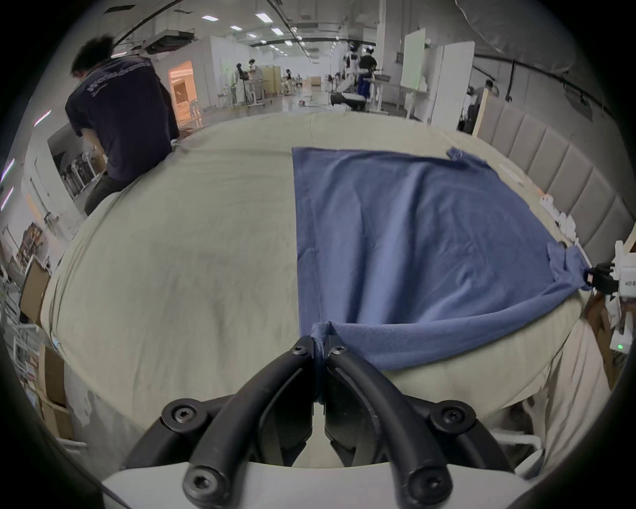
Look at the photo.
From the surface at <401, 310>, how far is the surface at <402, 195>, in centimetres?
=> 19.2 centimeters
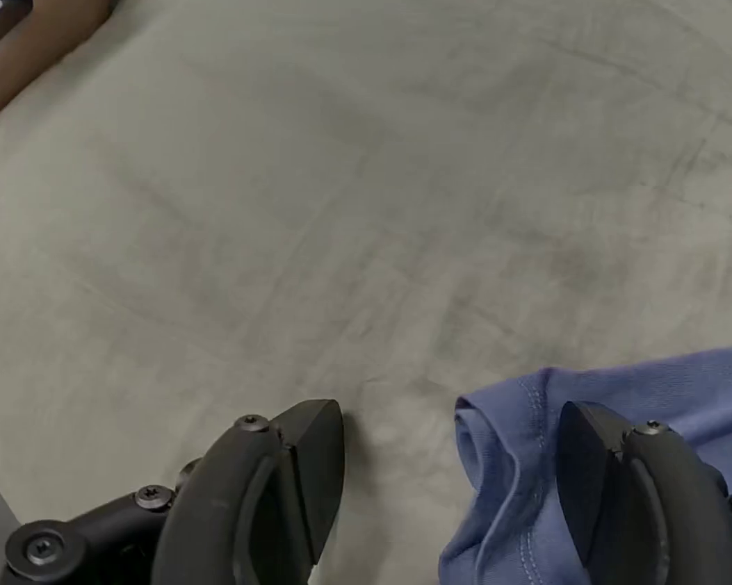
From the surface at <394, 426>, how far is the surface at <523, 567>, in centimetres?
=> 6.5 centimeters
